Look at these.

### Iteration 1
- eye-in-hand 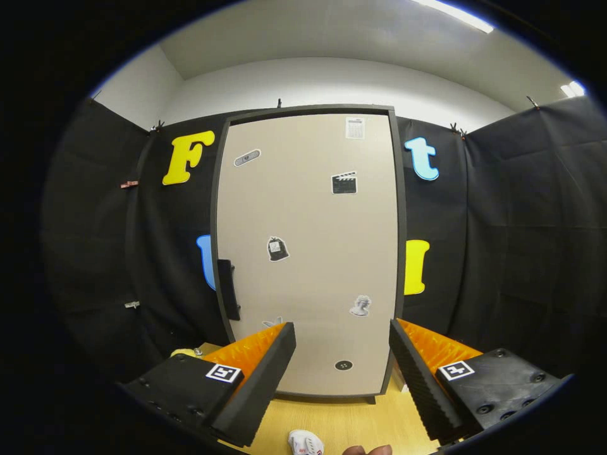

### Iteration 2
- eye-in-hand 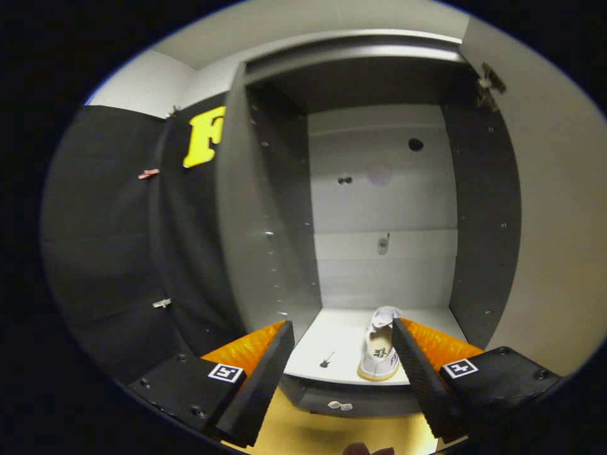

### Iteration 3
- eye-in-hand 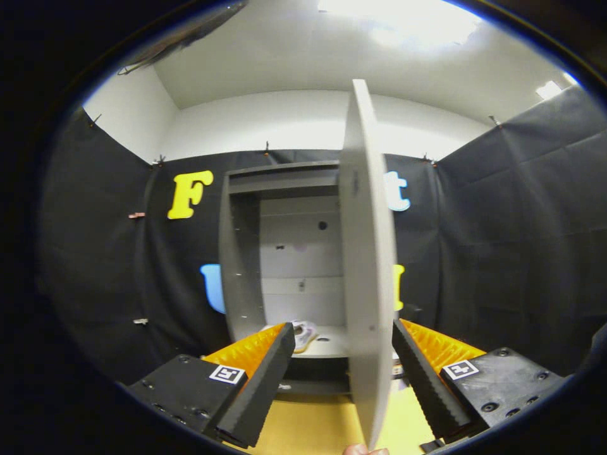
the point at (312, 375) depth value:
57.1 cm.
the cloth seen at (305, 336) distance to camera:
58.6 cm.
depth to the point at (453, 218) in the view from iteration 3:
83.5 cm.
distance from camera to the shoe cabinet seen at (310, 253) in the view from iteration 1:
35.2 cm.
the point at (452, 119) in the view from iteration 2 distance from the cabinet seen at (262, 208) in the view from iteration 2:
41.7 cm.
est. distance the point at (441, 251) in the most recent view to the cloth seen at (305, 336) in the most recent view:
82.7 cm.
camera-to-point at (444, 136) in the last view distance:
106.7 cm.
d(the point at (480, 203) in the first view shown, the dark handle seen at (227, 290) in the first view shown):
100.0 cm.
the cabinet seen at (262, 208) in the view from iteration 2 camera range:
27.7 cm.
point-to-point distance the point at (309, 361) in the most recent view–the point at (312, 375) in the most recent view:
11.6 cm.
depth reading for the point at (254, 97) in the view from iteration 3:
119.3 cm.
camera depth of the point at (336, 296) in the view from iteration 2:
50.6 cm.
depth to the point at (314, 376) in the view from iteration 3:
55.6 cm.
